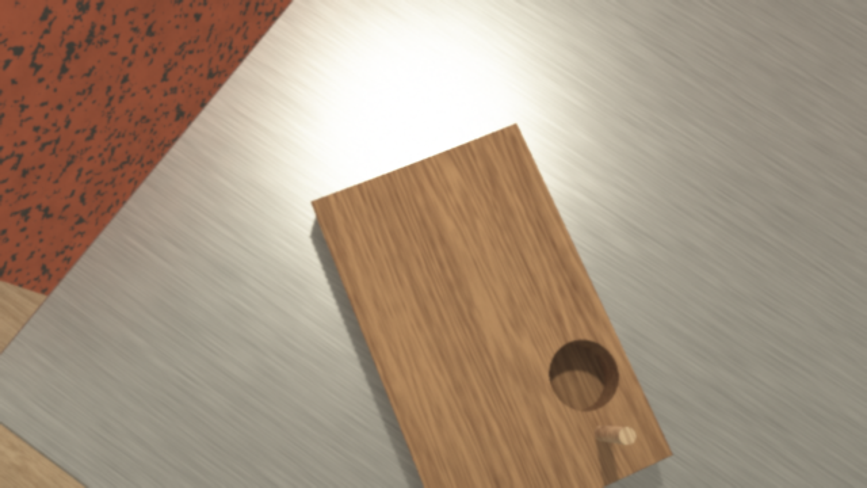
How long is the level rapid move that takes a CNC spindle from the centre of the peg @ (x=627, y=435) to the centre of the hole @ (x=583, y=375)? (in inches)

1.3

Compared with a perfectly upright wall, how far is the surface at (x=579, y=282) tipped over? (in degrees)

90

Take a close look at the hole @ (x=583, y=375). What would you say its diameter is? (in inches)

1.6

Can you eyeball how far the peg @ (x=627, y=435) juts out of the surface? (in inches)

1.8

